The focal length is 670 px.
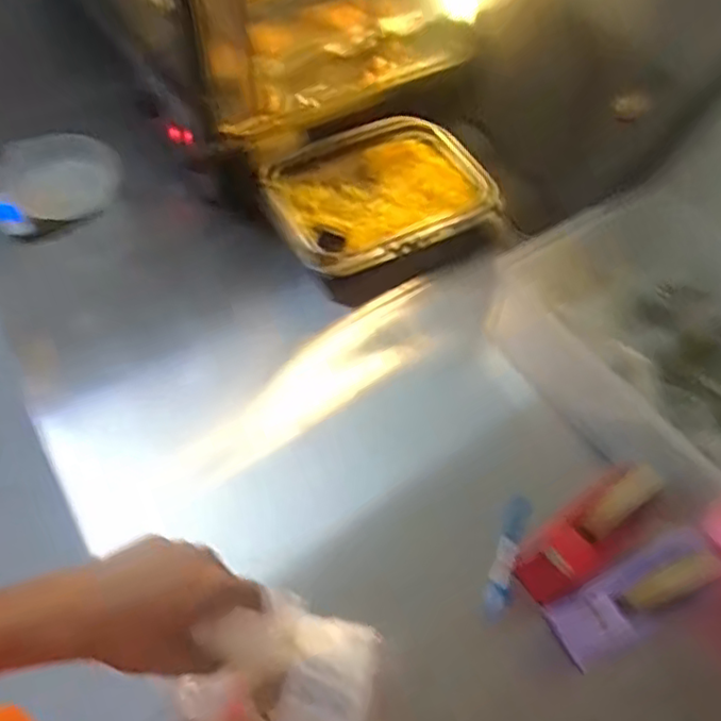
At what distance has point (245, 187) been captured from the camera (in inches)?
45.06

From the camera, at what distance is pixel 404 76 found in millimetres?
1026

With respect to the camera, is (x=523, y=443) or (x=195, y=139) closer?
(x=523, y=443)

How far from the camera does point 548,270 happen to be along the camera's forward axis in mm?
811

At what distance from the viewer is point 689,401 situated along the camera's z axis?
0.816m

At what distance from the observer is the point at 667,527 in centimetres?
65.8

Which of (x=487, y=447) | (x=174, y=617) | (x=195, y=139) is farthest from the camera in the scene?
(x=195, y=139)

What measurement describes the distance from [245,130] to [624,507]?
2.174ft

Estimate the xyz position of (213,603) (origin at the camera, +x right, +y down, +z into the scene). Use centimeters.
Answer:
(-9.8, 16.2, 44.6)

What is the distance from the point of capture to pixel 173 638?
0.425 m

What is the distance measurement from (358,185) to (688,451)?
1.924 ft

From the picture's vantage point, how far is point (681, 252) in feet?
2.832

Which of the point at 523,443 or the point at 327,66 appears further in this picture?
the point at 327,66

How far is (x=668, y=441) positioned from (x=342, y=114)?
63.6cm

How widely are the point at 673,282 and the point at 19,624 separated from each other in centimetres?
82.0

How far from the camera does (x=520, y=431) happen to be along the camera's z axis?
880mm

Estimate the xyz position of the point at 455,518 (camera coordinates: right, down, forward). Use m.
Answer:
(0.133, 0.220, 0.931)

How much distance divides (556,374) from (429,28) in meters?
0.606

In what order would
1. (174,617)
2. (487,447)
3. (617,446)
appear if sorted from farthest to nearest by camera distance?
(487,447)
(617,446)
(174,617)

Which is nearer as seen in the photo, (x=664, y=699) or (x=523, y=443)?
(x=664, y=699)

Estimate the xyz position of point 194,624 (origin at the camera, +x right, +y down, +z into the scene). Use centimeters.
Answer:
(-10.8, 17.2, 43.5)

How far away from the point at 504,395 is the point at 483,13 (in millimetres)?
659

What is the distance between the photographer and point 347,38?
1.015 m
